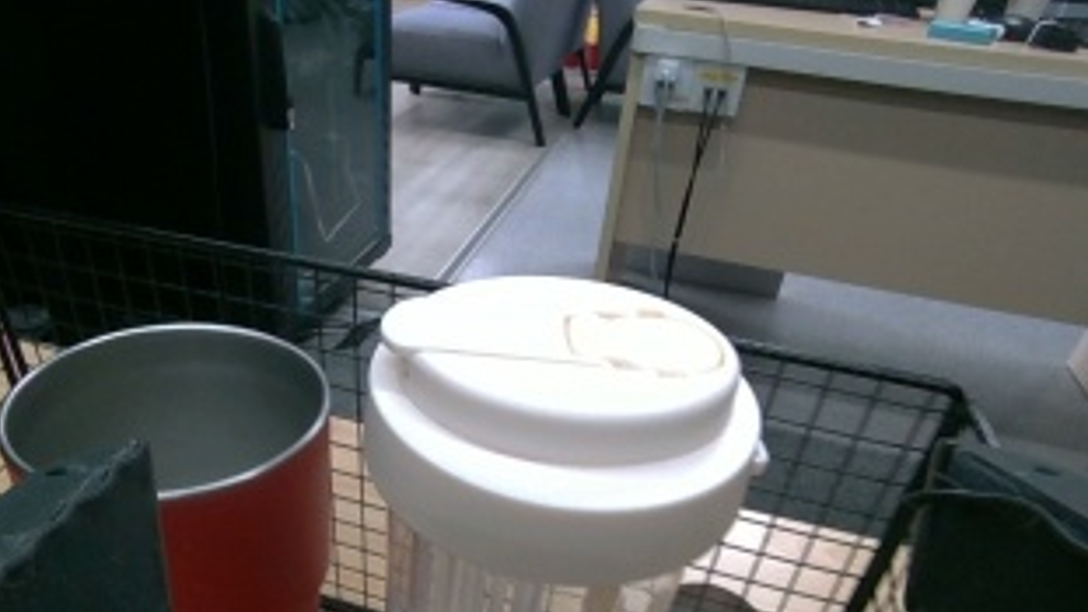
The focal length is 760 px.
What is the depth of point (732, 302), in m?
2.068
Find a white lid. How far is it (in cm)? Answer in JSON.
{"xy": [564, 417], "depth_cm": 14.0}
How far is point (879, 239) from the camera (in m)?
1.379
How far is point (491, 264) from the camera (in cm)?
210.6
